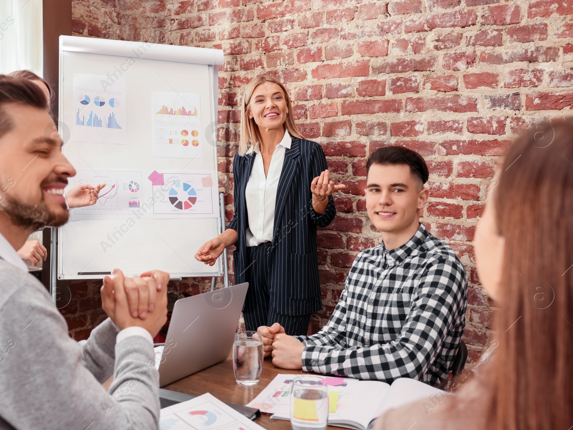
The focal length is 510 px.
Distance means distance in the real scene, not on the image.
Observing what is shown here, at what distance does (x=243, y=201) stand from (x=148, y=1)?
1.75m

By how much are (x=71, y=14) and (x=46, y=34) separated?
0.24m

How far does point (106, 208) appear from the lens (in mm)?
2569

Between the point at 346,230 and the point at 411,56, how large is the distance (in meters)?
0.94

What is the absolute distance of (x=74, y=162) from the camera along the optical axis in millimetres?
2523

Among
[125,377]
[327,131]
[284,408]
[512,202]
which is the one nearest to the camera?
[512,202]

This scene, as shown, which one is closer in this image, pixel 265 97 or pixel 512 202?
pixel 512 202

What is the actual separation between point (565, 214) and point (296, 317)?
211 centimetres

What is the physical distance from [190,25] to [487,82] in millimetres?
1995

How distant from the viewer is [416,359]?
4.44 feet

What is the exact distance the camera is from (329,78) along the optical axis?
2.75m

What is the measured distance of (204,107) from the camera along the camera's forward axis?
280 centimetres

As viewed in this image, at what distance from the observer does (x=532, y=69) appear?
2142 millimetres

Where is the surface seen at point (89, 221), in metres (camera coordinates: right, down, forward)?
(-0.98, 0.03, 2.55)

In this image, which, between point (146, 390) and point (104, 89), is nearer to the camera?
point (146, 390)

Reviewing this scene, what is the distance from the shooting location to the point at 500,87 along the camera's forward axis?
7.28 ft

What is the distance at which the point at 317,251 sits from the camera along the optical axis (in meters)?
2.83

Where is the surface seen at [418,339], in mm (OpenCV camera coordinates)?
(365, 342, 1382)

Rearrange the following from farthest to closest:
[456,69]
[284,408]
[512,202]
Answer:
[456,69] → [284,408] → [512,202]

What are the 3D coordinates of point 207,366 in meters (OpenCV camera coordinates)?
(-0.21, 0.41, 1.37)

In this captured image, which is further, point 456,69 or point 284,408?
point 456,69

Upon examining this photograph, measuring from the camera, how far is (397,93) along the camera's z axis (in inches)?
98.7

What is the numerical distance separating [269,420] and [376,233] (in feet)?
5.51
